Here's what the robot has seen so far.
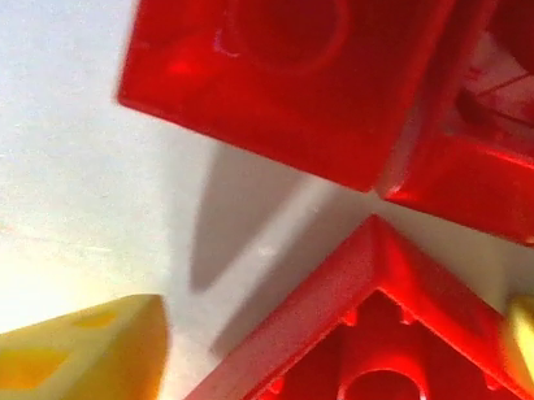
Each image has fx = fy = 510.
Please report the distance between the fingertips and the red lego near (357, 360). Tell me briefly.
Around 17 millimeters, I'd say.

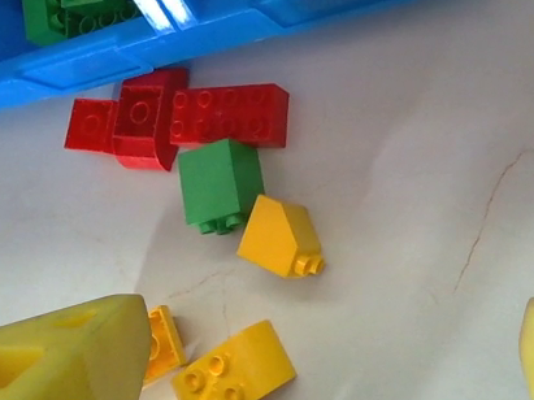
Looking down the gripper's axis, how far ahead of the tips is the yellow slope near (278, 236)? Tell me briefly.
Something like 124 millimeters.

